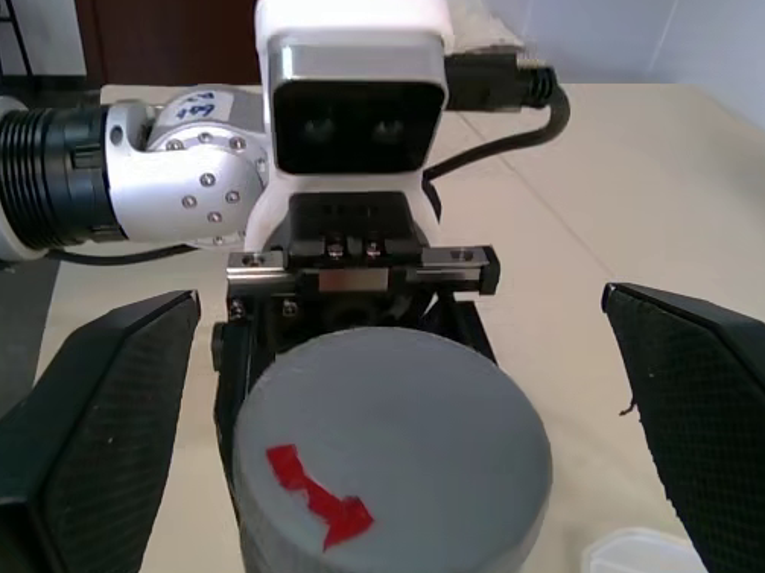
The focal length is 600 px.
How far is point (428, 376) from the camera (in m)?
0.093
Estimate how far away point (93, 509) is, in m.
0.065
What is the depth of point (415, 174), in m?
0.162
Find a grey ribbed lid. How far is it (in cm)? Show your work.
Location: (391, 452)
Endpoints: (231, 473), (551, 473)
Span in the image = 551 - 231 = 320 px
Real span ≈ 4.5 cm
Distance = focal length × real span / span in the image = 600 × 4.5 / 320 = 8.4 cm
